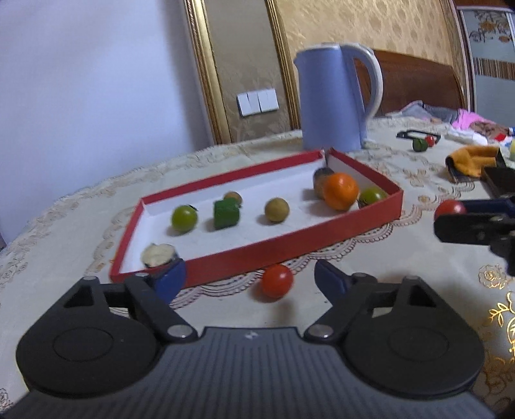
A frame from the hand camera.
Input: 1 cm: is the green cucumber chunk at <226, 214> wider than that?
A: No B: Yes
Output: B: Yes
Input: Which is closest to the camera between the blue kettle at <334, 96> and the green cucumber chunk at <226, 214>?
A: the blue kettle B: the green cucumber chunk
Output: B: the green cucumber chunk
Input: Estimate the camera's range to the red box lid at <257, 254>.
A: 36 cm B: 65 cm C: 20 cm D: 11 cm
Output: C: 20 cm
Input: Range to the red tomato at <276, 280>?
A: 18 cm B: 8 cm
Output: A: 18 cm
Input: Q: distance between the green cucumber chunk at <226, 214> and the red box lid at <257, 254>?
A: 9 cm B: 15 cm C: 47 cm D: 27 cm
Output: A: 9 cm
